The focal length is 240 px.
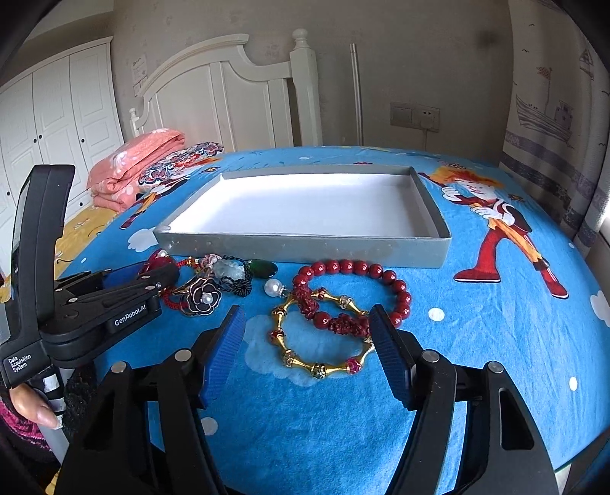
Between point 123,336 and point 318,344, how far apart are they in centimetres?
12.2

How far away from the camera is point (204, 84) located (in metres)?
0.859

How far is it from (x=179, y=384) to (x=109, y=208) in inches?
56.57

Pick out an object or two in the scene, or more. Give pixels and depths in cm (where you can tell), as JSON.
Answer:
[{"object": "gold bead bangle", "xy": [324, 366]}, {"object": "pearl", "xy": [273, 286], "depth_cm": 17.5}, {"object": "red bead bracelet", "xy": [358, 270]}, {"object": "black flower ring", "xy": [204, 297]}, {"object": "green pendant", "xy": [265, 269], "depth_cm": 19.9}]

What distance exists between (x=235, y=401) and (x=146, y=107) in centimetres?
182.7

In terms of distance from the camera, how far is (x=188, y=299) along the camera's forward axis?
0.155 metres

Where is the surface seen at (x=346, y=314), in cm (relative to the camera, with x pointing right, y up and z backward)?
(2.5, -3.9, -14.2)

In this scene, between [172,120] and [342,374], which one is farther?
[172,120]

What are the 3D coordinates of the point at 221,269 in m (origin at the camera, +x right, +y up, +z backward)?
(-0.074, -0.015, -0.193)

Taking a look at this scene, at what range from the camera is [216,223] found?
10.92 inches

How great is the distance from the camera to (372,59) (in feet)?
1.928

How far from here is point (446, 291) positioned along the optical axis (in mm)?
162

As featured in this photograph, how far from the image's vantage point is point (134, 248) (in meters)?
0.264

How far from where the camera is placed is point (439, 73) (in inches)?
20.28

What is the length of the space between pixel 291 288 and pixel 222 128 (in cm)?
109.7

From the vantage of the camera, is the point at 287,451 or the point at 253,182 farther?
the point at 253,182

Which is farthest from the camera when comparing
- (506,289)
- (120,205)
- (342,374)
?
(120,205)

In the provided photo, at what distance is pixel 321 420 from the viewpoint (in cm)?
10.4
